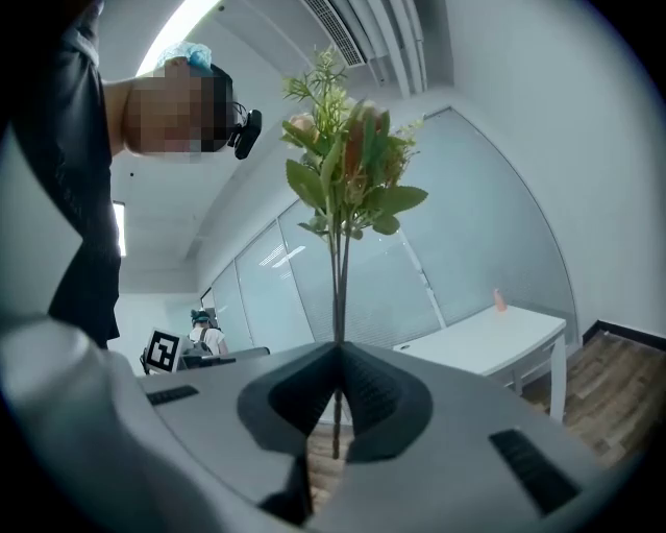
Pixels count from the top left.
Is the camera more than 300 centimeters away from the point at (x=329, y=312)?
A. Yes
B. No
B
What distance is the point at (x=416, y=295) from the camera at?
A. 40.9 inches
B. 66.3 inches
A
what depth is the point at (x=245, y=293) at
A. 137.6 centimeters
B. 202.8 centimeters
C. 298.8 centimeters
B
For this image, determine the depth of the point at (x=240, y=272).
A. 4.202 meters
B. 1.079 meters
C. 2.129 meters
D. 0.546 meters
C
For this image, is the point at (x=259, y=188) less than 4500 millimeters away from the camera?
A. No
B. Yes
B
